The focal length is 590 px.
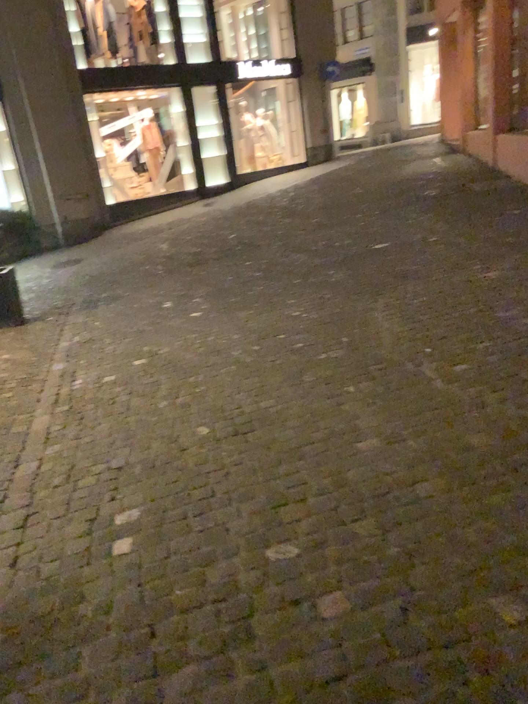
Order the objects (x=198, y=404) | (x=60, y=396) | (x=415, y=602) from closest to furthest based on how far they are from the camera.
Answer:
(x=415, y=602) → (x=198, y=404) → (x=60, y=396)

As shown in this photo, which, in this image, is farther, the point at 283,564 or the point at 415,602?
the point at 283,564

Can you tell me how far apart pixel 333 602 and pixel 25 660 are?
0.94m

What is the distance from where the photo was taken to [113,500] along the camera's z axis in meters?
2.55

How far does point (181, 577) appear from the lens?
198 cm

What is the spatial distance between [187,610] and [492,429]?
1.45 metres

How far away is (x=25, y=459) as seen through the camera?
10.4 feet

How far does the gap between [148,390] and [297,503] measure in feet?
5.80

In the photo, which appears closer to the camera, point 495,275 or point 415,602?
point 415,602

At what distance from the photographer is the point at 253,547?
2.06 m

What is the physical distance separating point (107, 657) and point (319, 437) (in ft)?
4.38

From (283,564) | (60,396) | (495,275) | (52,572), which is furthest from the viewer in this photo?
(495,275)

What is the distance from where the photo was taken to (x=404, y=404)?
2855mm

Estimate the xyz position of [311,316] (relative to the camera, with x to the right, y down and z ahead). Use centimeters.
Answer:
(37, -22, 452)

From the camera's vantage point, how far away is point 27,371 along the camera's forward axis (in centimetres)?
467

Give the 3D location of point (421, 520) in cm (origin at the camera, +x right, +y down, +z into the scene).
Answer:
(55, 61, 203)

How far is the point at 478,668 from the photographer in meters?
1.46

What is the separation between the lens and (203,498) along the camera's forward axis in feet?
7.95

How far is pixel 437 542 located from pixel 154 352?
9.85 feet

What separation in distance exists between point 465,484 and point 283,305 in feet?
9.73

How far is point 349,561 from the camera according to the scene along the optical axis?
1909 mm

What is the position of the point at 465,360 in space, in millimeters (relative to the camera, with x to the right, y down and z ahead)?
(1100, 87, 3193)
